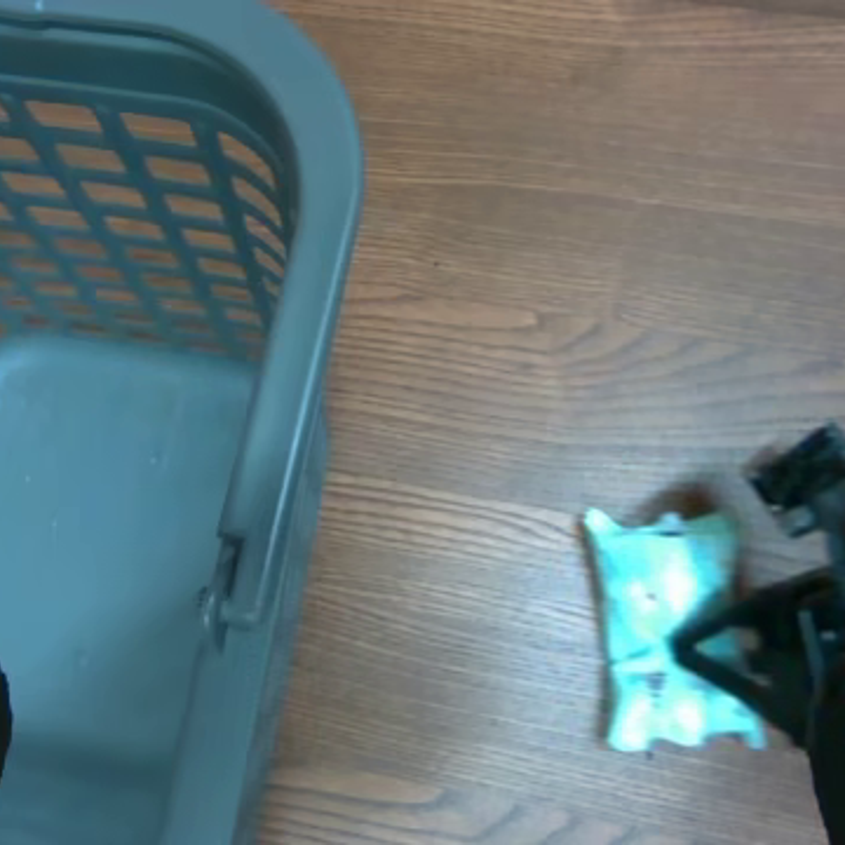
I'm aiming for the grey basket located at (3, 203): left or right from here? Left.
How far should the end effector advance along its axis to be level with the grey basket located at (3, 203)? Roughly 25.7 centimetres.
